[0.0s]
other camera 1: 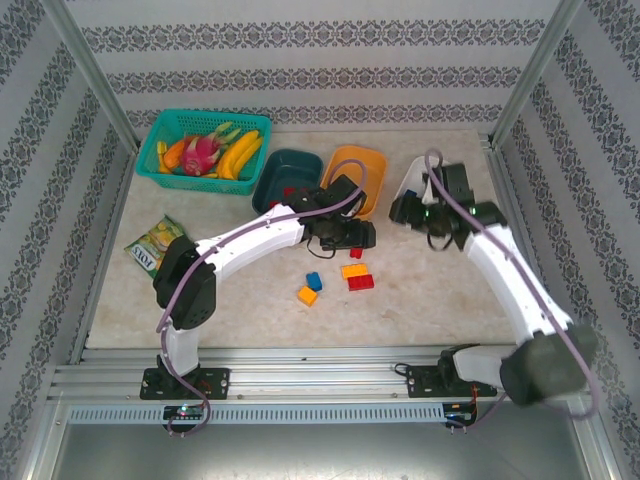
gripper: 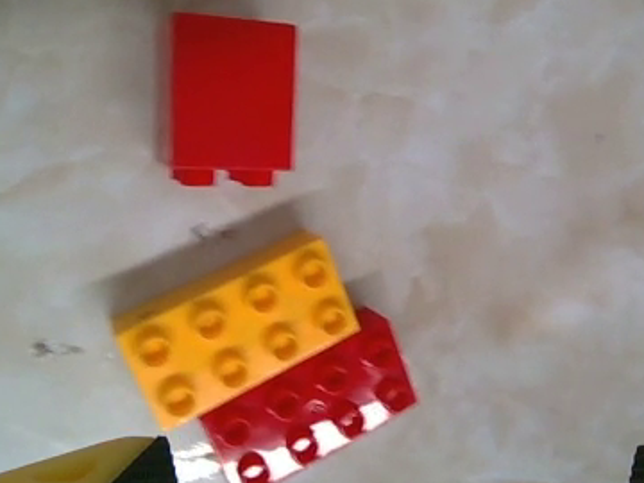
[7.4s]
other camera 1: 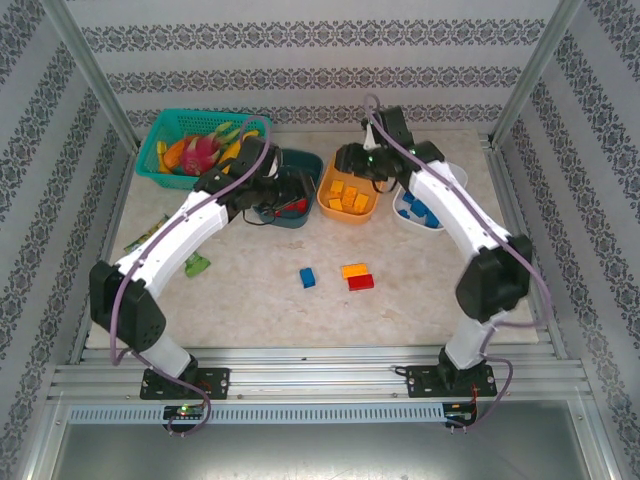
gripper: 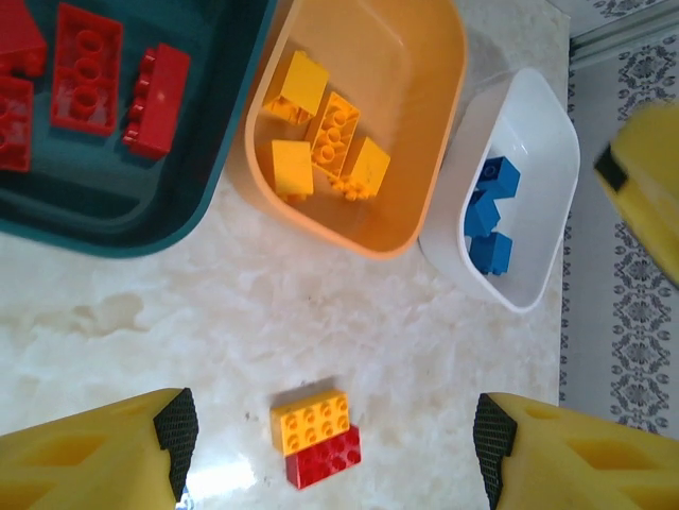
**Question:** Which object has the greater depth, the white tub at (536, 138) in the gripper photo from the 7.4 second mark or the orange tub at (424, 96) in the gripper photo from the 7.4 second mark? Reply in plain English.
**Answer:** Of the white tub at (536, 138) in the gripper photo from the 7.4 second mark and the orange tub at (424, 96) in the gripper photo from the 7.4 second mark, the one with the larger depth is the white tub.

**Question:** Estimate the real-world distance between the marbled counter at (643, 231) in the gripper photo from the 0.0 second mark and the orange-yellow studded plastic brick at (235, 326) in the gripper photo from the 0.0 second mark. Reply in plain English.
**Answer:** The distance of the marbled counter at (643, 231) in the gripper photo from the 0.0 second mark from the orange-yellow studded plastic brick at (235, 326) in the gripper photo from the 0.0 second mark is about 0.17m.

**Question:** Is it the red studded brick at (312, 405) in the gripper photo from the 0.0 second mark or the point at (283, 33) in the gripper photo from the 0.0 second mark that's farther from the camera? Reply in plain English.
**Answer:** Between the red studded brick at (312, 405) in the gripper photo from the 0.0 second mark and the point at (283, 33) in the gripper photo from the 0.0 second mark, the object deeper in the scene is the red studded brick at (312, 405) in the gripper photo from the 0.0 second mark.

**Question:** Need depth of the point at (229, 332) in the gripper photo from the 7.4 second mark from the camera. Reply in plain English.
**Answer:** From where the picture was taken, the point at (229, 332) in the gripper photo from the 7.4 second mark is about 0.31m away.

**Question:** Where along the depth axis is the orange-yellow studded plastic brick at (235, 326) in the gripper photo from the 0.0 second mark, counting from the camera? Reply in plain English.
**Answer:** The orange-yellow studded plastic brick at (235, 326) in the gripper photo from the 0.0 second mark lies at roughly 0.20m from the camera.

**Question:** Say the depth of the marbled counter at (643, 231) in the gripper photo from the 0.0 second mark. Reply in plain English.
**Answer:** Relative to the camera, the marbled counter at (643, 231) in the gripper photo from the 0.0 second mark sits at a depth of 0.28m.

